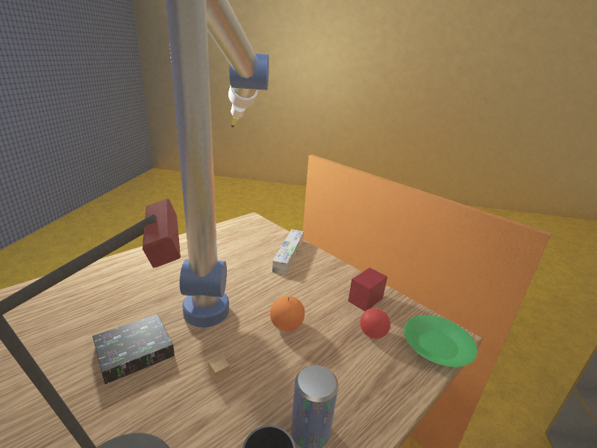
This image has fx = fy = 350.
What's the distance from my viewpoint to the cube @ (219, 369)?
Answer:
65.0 centimeters.
If I'm looking through this camera, how far away is the plate @ (440, 340)?
Answer:
78.9 centimeters.
Taking depth into account, what's the distance between pixel (108, 381) and the block @ (367, 289)?
Answer:
56.6 centimeters.
Need to know how much deeper the block @ (367, 289) is than pixel (154, 344).
Answer:
15.3 centimeters.
Depth to pixel (317, 429), please.
Answer:
53.1 centimeters.
What's the camera's distance to pixel (90, 348)?
Answer:
71.1 centimeters.
